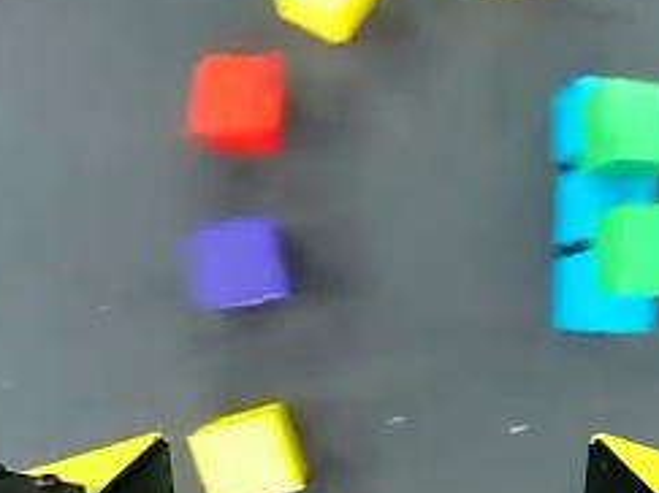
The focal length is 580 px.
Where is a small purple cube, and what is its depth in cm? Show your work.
Location: (234, 255)
Endpoints: (230, 220), (244, 305)
Span in the image = sqrt((244 - 230)^2 + (305 - 220)^2) = 86 px
Physical span ≈ 3.1 cm
Depth = focal length * physical span / span in the image = 580 * 3.1 / 86 = 20.9 cm
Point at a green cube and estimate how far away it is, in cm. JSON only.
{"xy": [649, 242], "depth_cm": 17.9}
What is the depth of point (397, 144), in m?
0.237
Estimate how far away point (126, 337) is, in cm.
21.8
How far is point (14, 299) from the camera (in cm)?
21.5
